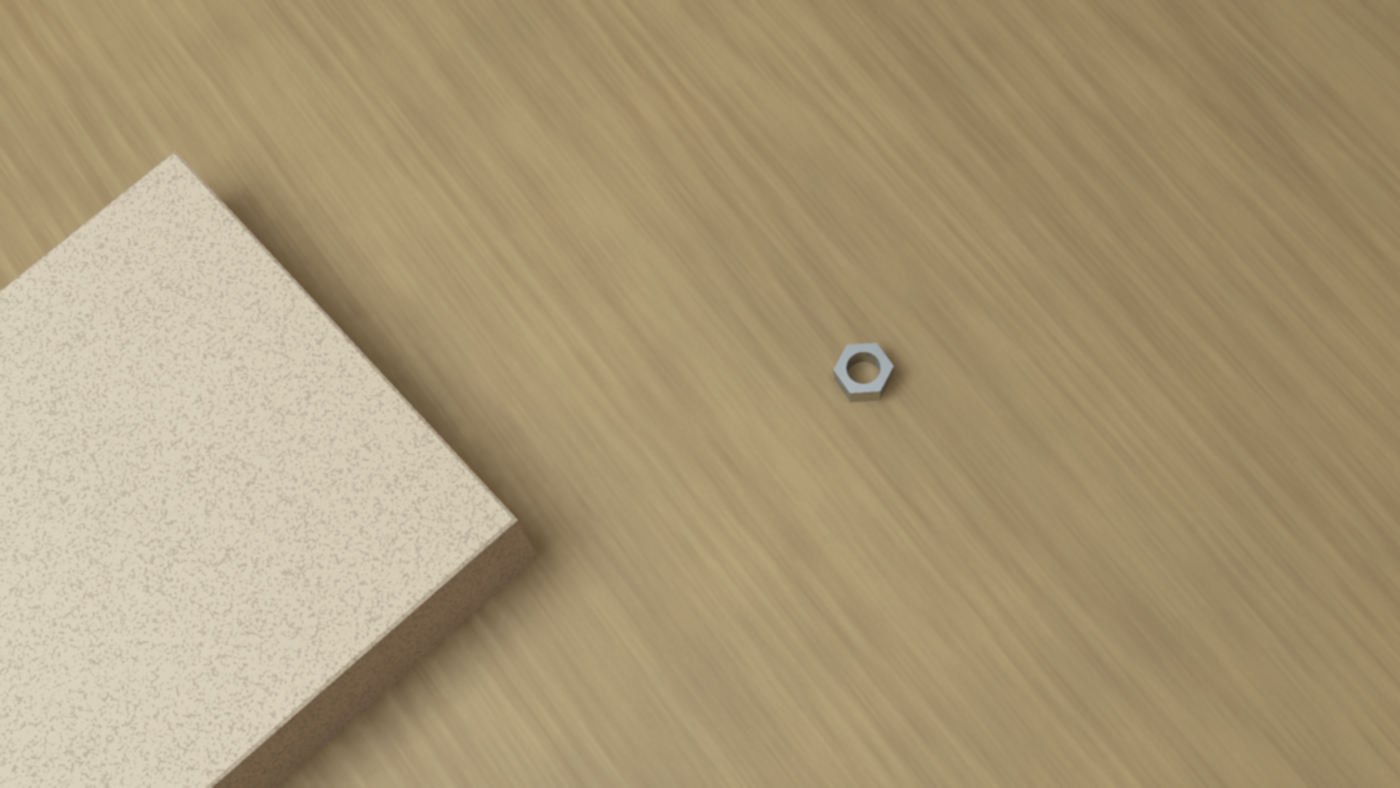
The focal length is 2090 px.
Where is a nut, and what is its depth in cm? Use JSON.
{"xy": [868, 356], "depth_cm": 52.0}
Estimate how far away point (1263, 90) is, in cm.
54.2
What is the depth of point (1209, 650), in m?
0.491
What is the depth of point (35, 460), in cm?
49.8
